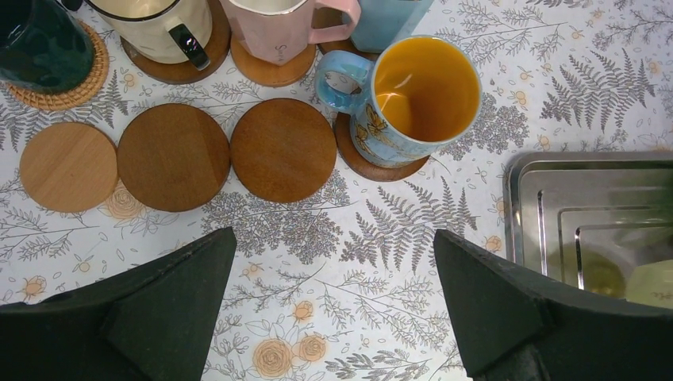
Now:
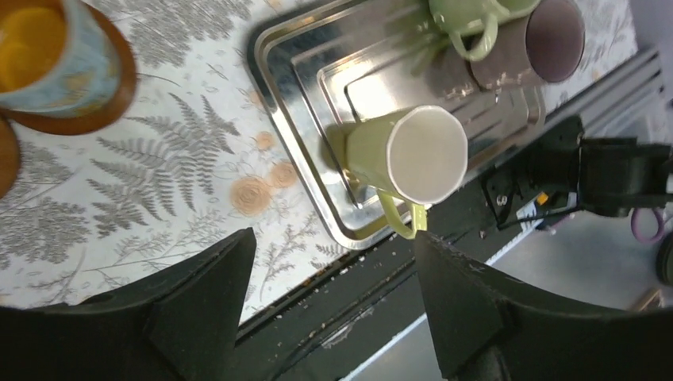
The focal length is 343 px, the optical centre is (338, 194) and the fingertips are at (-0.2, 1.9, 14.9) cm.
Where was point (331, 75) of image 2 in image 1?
[569, 214]
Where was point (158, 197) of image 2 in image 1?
[395, 249]
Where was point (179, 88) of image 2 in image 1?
[450, 176]
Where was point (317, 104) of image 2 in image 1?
[548, 232]
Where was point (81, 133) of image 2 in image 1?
[371, 179]
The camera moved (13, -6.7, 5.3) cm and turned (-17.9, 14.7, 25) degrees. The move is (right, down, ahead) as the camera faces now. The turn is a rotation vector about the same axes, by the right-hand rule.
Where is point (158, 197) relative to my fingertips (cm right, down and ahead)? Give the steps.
Match in image 1: (395, 249)
Lens distortion: small
Corrected for the turn = (395, 249) rotated by (17.9, -14.7, -25) degrees = (303, 134)
Shift in x = 303 − 158 = 145 px
Pixels from centre = 303 − 338 = -35 px
Depth = (focal length × move right − pixels from centre × move ahead) / shift = (343 × 13 − (-35) × 5.3) / 145 = (4459 − (-185.5)) / 145 = 4644.5 / 145 = 32.0 cm
Right of the camera ≈ -16.9 cm
Down from the camera ≈ 0.3 cm
Offset = (right, down, depth) − fingertips = (-16.9, 0.3, 32.0) − (-0.2, 1.9, 14.9) = (-16.7, -1.6, 17.1) cm
Between the fingers? no
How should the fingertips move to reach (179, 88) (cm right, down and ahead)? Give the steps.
Match in image 1: (450, 176)
Lens distortion: small
Corrected for the turn = (450, 176) rotated by (17.9, -14.7, -25) degrees = (323, 40)
Shift in x = 323 − 179 = 144 px
Pixels from centre = 323 − 338 = -15 px
Depth = (focal length × move right − pixels from centre × move ahead) / shift = (343 × 13 − (-15) × 5.3) / 144 = (4459 − (-79.5)) / 144 = 4538.5 / 144 = 31.5 cm
Right of the camera = (x − centre x) × depth / focal length = (179 − 338) × 31.5 / 343 = -14.6 cm
Down from the camera = (y − centre y) × depth / focal length = (88 − 194) × 31.5 / 343 = -9.7 cm
Offset = (right, down, depth) − fingertips = (-14.6, -9.7, 31.5) − (-0.2, 1.9, 14.9) = (-14.4, -11.6, 16.6) cm
Between the fingers? no
